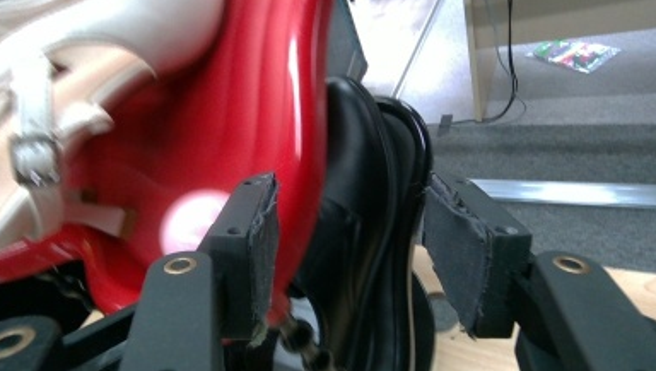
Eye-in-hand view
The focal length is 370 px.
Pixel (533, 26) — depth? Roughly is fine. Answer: ~1272 millimeters
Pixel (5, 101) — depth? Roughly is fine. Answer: ~124 millimeters
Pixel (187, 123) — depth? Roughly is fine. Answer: ~188 millimeters
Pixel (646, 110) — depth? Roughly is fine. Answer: ~1361 millimeters
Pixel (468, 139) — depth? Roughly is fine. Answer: ~1574 millimeters
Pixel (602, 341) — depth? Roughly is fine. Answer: ~52 millimeters
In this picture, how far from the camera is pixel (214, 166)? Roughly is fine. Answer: ~173 millimeters
